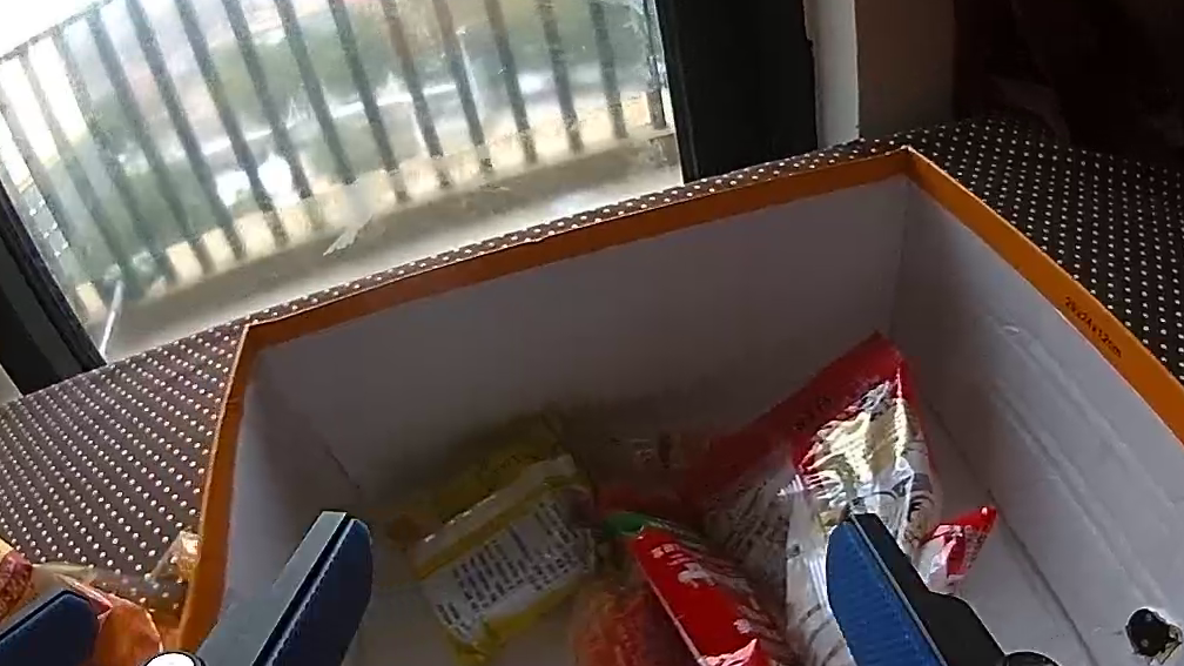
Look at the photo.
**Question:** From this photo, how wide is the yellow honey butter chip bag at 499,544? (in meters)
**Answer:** approximately 0.078 meters

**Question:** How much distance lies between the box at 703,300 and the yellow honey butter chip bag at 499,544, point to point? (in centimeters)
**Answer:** approximately 12.9 centimeters

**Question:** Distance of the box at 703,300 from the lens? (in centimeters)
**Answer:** approximately 30.2 centimeters

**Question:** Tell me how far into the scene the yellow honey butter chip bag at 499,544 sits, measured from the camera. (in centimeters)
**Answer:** approximately 26.9 centimeters

